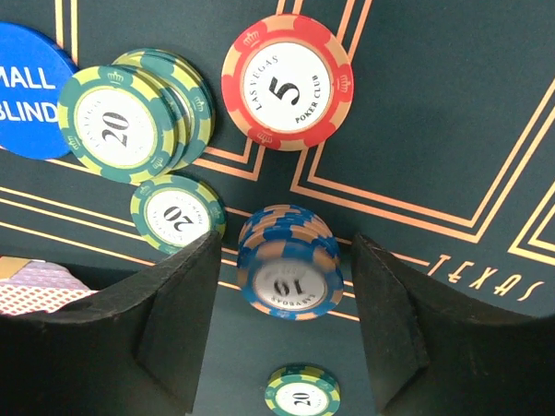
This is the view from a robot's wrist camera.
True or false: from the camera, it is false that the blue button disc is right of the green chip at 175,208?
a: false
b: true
b: true
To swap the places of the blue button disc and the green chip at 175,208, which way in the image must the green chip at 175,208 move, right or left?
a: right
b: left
b: left
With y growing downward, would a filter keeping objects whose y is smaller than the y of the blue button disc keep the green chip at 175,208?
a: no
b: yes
a: no
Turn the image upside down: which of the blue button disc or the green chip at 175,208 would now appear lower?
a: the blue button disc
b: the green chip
a: the blue button disc
